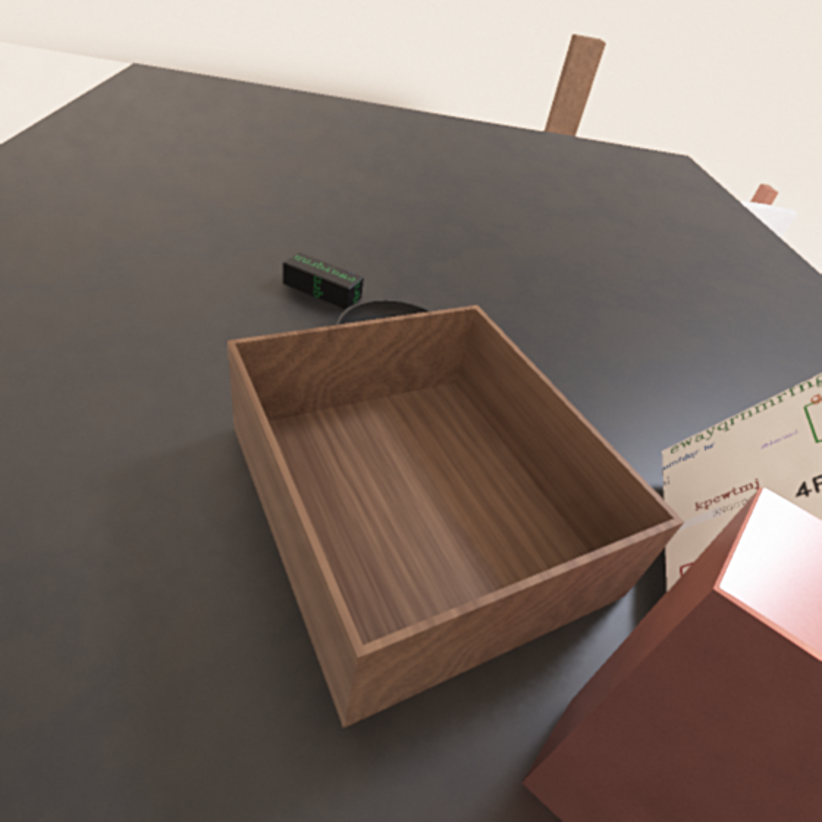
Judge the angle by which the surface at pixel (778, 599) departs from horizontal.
0°.

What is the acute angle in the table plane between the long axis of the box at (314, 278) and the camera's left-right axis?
26°.

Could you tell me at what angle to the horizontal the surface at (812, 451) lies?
60°.

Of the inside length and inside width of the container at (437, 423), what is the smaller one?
13.8 cm.

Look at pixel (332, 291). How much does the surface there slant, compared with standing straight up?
1°.

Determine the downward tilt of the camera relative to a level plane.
42°.

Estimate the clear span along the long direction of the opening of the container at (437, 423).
15.9 cm.

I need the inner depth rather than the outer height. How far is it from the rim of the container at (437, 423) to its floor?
5.7 cm.

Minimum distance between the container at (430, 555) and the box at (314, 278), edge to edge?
9.6 cm.

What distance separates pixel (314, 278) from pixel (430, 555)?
23.3 cm.

